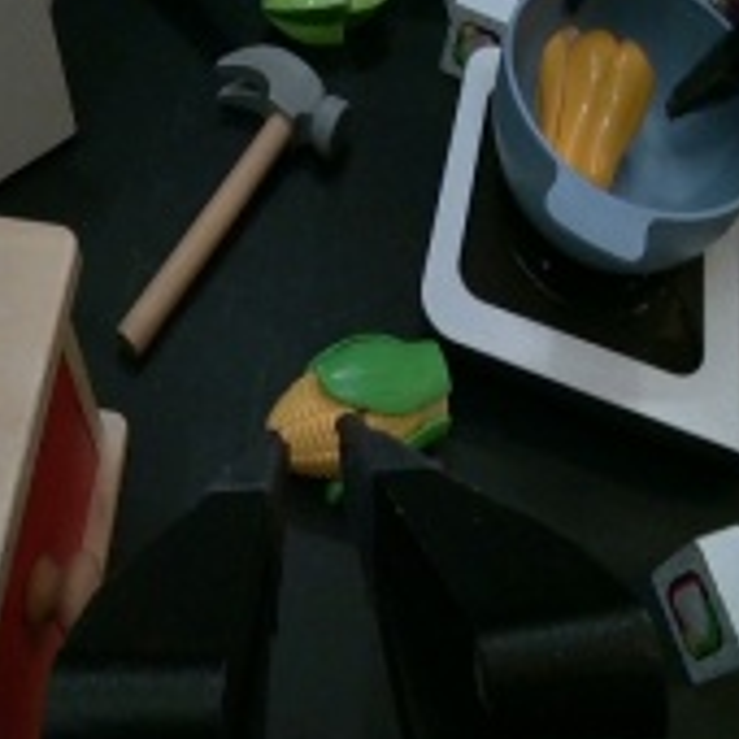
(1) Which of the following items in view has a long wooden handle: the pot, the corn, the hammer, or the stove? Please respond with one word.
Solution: Hammer.
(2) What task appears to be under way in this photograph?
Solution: The gripper appears to be picking up a toy ear of corn from the dark surface.
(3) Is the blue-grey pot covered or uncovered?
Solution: The pot is uncovered, with its interior visible.
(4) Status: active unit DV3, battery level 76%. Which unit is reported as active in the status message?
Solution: Unit DV3.
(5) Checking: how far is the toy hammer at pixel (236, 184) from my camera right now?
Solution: Roughly 31.3 cm.
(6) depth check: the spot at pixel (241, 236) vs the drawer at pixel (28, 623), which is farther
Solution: The spot at pixel (241, 236).
